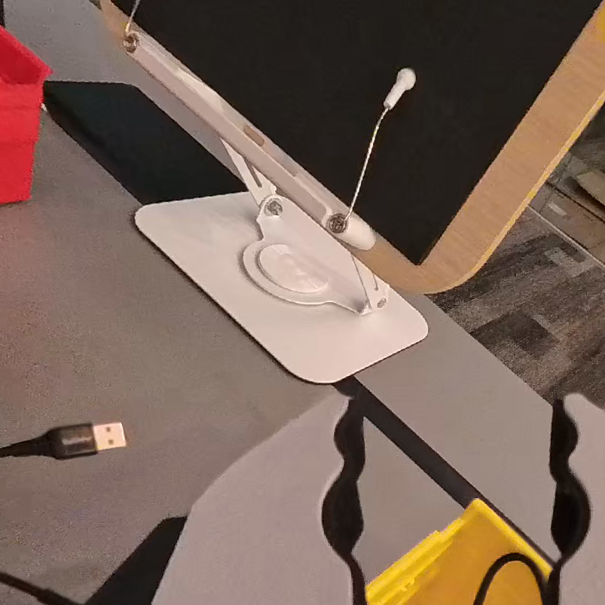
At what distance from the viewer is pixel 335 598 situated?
0.243ft

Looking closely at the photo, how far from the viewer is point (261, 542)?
87mm

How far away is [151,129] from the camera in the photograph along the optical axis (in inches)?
27.38

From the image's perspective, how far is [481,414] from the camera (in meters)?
0.496

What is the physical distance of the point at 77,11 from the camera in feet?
2.777

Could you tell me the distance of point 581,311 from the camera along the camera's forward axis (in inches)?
87.99

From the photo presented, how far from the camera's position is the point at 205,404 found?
43.2 centimetres
